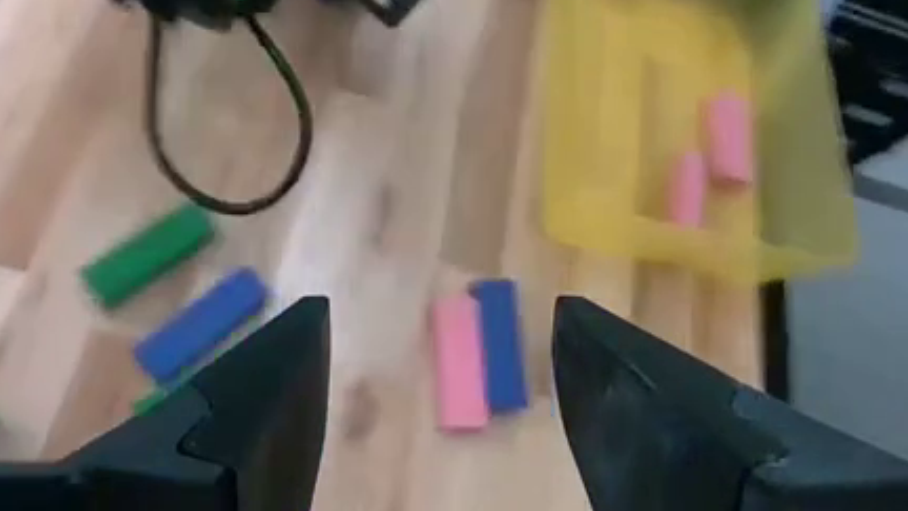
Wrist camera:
The vertical component of the pink block located at (459, 356)'s offset from the gripper axis, in the wrist image, is 15.4 cm down.
The vertical component of the blue block located at (194, 333)'s offset from the gripper axis, in the wrist image, is 12.8 cm down.
The forward distance from the fingertips along the tool axis to the pink block located at (459, 356) is 24.0 cm.
The lateral offset of the blue block located at (194, 333) from the gripper fingertips is 11.3 cm to the left.
In the pointing direction, the distance still to close between the jaws and the blue block located at (194, 333) is 22.1 cm.
